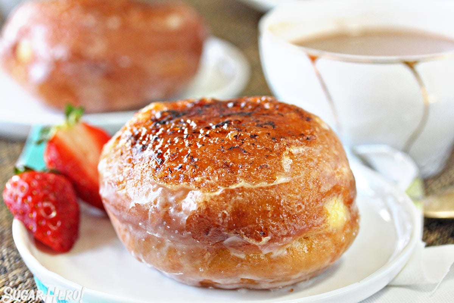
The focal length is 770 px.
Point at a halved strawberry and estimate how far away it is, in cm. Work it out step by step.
Pixel: (77, 154)
Edges: (66, 109), (91, 204)
Span in pixels = sqrt((91 - 66)^2 + (204 - 109)^2) = 98 px
True span ≈ 3.8 cm
Depth = focal length * true span / span in pixels = 770 * 3.8 / 98 = 29.9 cm
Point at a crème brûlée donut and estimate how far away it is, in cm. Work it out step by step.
Pixel: (229, 191)
Edges: (100, 173), (356, 209)
Span in pixels = sqrt((356 - 100)^2 + (209 - 173)^2) = 259 px
True span ≈ 8.1 cm
Depth = focal length * true span / span in pixels = 770 * 8.1 / 259 = 24.1 cm
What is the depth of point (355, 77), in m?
0.309
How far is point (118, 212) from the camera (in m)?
0.250
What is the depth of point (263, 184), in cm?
23.7
